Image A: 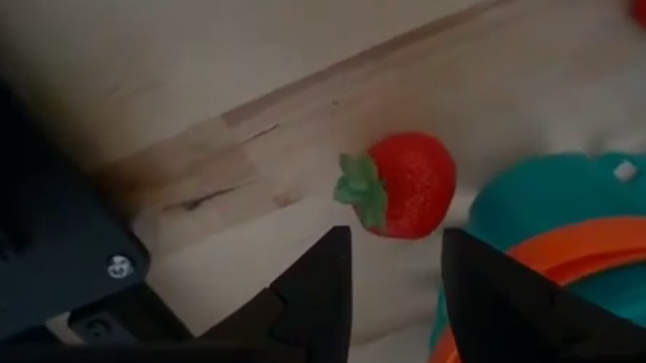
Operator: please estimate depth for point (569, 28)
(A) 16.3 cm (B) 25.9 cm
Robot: A
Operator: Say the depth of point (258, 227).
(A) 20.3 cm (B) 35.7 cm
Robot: A
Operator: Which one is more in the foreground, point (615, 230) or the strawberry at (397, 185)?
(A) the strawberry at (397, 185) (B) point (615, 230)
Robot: B
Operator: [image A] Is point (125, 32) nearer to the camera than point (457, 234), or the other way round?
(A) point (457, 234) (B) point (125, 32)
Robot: A
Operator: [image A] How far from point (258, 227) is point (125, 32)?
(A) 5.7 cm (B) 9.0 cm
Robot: B
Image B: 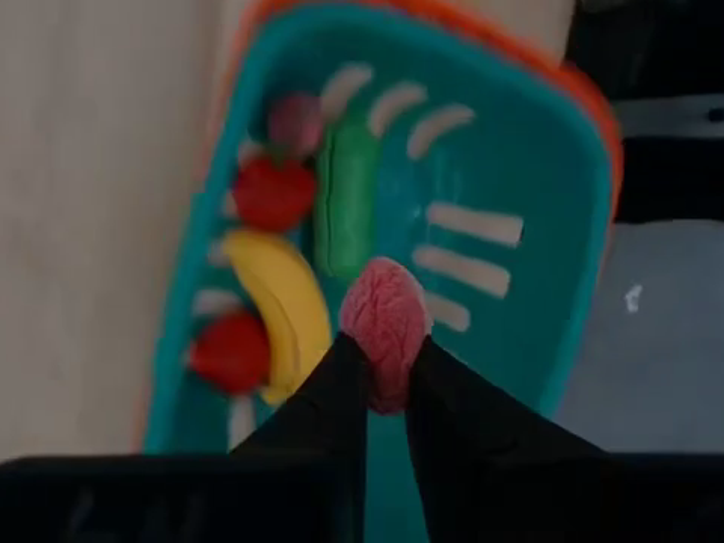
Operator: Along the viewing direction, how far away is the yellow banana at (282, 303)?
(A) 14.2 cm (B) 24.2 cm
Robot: B
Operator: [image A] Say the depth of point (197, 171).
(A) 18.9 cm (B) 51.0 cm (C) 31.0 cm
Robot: A
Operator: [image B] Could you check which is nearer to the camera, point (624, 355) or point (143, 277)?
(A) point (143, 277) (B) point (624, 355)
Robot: A
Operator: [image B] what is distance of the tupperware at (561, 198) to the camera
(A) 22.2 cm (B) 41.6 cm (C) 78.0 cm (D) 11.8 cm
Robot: A
